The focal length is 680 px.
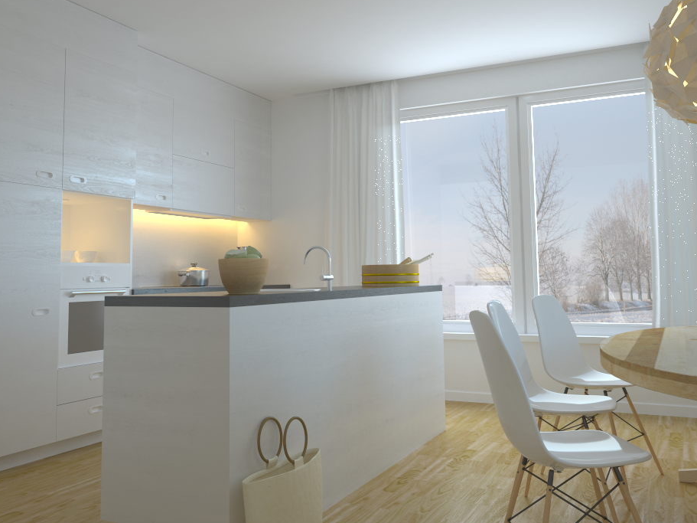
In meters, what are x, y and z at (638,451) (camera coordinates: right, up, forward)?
(0.88, -0.58, 2.11)

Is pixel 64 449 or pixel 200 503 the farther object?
pixel 64 449

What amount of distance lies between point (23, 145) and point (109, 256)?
1.06 meters

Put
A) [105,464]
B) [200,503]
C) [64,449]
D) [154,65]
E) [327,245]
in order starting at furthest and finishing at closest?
[327,245]
[154,65]
[64,449]
[105,464]
[200,503]

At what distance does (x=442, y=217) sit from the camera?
575cm

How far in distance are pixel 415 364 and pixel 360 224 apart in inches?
80.3

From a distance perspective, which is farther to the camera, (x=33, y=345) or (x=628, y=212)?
(x=628, y=212)

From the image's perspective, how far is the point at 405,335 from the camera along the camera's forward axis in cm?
395

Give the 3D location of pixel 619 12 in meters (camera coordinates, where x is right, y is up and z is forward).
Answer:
(1.77, 1.62, 4.32)

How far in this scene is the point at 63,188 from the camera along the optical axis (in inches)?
156

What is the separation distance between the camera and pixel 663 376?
2.02m

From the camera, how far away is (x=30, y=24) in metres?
3.76

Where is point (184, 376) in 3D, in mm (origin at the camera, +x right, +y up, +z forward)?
(-600, -417, 2501)

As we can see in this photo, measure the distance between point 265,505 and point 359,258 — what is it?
11.9 feet

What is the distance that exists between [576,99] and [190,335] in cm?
396

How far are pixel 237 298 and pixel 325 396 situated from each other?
809 millimetres

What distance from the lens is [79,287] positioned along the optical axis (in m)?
4.11

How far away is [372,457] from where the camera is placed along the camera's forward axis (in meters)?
3.49

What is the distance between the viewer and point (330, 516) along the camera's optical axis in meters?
2.96

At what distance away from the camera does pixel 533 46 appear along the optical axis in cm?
495

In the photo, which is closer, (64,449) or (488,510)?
(488,510)

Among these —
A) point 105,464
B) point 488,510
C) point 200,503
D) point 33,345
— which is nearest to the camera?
point 200,503

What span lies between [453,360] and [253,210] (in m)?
2.19
